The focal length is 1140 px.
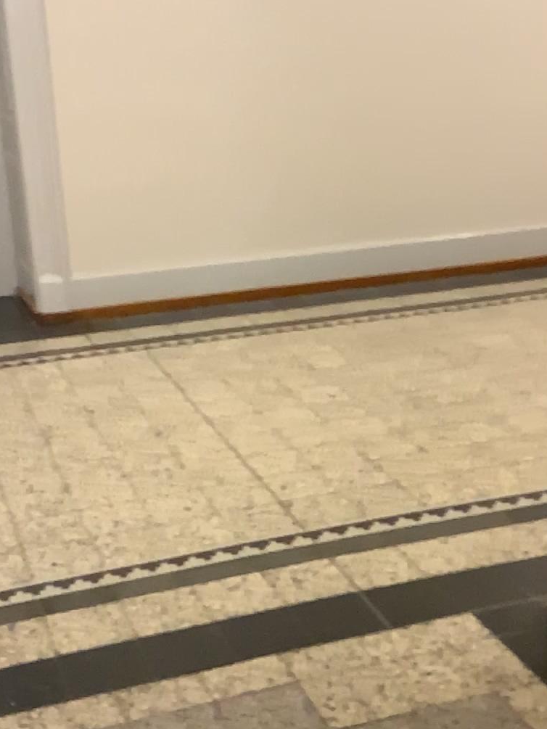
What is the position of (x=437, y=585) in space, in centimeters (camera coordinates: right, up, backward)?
(43, -58, -302)

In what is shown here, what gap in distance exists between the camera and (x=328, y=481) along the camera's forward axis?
12.1 feet

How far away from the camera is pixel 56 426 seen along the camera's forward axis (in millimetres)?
4246

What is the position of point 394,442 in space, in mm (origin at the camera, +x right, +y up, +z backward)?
(419, -274, -3977)

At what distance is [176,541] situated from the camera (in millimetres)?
3300

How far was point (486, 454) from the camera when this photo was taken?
3872 mm

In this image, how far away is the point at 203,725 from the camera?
2.46m

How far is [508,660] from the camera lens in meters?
2.67

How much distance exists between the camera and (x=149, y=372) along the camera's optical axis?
15.8 ft

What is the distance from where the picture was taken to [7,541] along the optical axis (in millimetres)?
3339

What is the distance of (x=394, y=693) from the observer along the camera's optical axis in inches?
101
